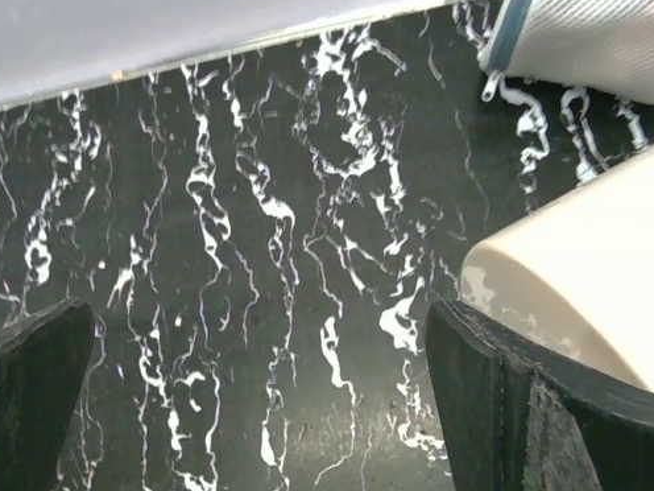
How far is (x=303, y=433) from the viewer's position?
407mm

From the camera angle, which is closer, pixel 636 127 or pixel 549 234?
pixel 549 234

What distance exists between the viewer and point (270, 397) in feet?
1.375

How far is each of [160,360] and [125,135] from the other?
0.220 metres

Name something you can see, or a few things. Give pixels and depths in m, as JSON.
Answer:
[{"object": "tabletop", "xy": [165, 120], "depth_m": 0.525}, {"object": "laundry bag", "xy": [640, 1], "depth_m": 0.363}]

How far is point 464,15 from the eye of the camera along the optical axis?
52.4cm

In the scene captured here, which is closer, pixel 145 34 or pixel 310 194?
pixel 310 194

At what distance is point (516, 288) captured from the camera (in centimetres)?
23.1

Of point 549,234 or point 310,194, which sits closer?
point 549,234

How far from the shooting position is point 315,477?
395 millimetres

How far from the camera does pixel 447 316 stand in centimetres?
13.2

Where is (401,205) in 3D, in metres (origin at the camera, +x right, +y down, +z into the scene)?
(0.058, -0.032, 0.463)

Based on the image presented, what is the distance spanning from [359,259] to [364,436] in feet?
0.432

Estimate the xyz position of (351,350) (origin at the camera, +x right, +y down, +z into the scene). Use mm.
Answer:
(17, 77, 425)

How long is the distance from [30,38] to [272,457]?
0.437 m

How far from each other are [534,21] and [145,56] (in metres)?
0.358

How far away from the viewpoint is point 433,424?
1.309 ft

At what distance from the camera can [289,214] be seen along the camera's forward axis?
0.473 m
